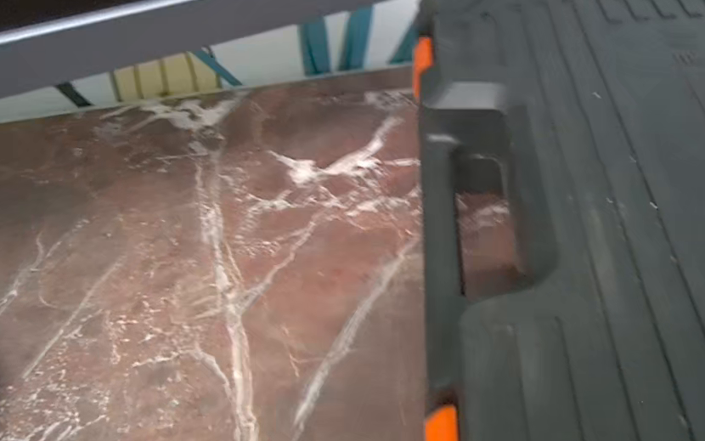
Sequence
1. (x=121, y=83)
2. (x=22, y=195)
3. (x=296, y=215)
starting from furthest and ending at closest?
(x=121, y=83), (x=22, y=195), (x=296, y=215)

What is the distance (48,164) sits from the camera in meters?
0.448

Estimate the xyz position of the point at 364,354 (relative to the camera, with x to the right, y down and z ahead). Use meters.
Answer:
(0.009, 0.062, 0.303)

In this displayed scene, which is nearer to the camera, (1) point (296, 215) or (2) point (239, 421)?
(2) point (239, 421)

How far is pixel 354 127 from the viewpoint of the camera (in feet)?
1.361

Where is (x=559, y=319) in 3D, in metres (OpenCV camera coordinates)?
(0.075, 0.034, 0.200)

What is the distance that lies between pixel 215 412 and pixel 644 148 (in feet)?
0.760

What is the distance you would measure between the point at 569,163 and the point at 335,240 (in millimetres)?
153

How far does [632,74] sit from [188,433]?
0.272m

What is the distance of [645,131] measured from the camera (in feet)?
0.825

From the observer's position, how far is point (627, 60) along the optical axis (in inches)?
11.33

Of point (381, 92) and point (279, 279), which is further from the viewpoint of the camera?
point (381, 92)

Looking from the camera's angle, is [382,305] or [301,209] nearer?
[382,305]

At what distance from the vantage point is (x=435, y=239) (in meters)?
0.273

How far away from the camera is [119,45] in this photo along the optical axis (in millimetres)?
170

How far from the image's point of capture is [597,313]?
0.652 ft

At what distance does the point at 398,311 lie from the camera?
313 millimetres

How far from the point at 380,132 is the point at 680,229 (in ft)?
0.764

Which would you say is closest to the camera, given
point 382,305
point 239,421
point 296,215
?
point 239,421

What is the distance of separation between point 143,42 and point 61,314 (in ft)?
0.751

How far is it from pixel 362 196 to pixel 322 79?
0.420ft

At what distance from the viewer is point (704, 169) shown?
0.750ft

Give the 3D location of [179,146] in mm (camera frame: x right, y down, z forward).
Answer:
(-109, -49, 436)
